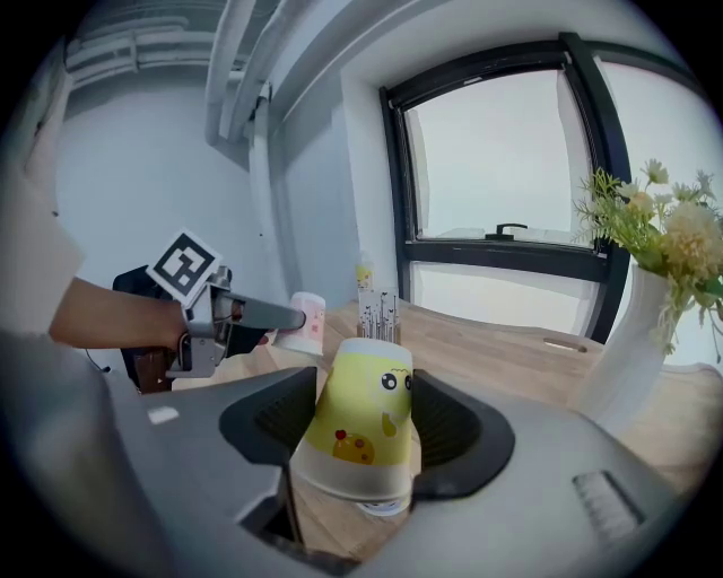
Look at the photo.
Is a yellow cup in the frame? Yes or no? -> yes
